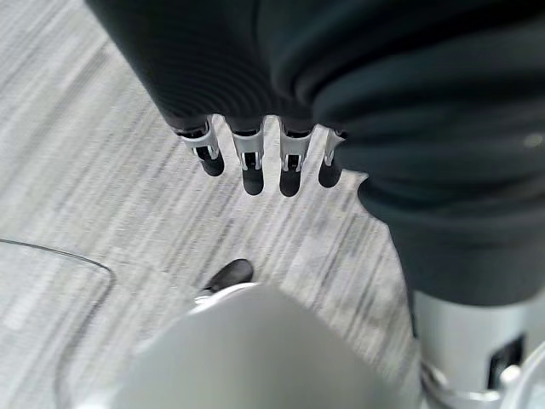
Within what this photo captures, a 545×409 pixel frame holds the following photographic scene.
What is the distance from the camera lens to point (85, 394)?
0.516m

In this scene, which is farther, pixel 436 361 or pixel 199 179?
pixel 199 179

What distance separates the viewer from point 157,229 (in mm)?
566

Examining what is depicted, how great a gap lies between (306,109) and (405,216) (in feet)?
0.154

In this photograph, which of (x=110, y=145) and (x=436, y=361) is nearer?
(x=436, y=361)

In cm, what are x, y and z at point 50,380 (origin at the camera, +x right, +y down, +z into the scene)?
(-44.1, 31.2, 51.0)

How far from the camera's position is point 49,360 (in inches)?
20.25

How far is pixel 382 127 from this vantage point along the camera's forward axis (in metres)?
0.063

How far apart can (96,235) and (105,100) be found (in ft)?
0.959

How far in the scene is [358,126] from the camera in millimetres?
67

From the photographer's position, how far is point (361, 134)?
0.069 metres

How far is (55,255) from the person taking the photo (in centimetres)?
54.3

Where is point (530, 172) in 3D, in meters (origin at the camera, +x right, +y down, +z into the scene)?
(0.052, -0.010, 0.054)

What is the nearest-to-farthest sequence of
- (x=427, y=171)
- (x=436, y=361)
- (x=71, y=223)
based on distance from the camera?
(x=427, y=171)
(x=436, y=361)
(x=71, y=223)

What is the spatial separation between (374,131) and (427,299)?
5.9cm

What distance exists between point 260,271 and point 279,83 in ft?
1.748

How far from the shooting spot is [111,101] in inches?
22.88
